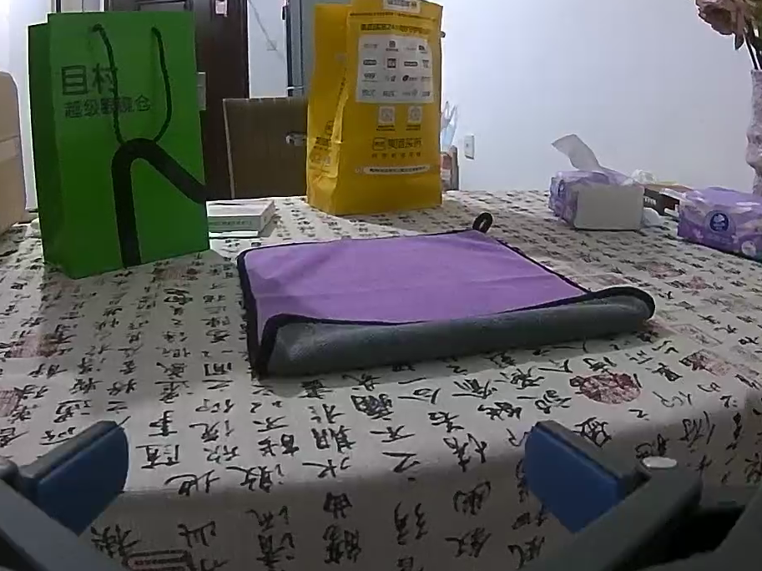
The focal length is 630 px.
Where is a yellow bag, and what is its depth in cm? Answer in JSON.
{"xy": [375, 92], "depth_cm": 82.1}
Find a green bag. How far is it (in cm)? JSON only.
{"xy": [115, 125], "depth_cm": 59.7}
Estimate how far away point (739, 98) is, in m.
0.920
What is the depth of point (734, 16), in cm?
60.7
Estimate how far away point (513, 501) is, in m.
0.292
